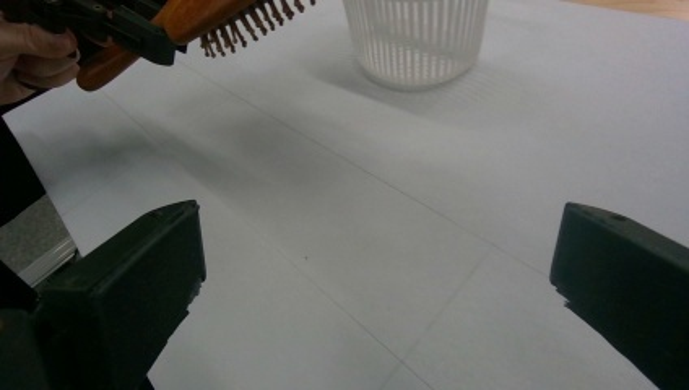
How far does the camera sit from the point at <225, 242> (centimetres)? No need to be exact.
26 centimetres
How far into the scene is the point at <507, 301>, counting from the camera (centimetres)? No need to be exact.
20 centimetres
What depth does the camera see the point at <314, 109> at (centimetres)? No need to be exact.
34 centimetres
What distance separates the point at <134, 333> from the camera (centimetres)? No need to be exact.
6 centimetres
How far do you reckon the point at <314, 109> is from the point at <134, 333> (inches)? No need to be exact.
12 inches
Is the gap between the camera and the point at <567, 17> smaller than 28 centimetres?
nope
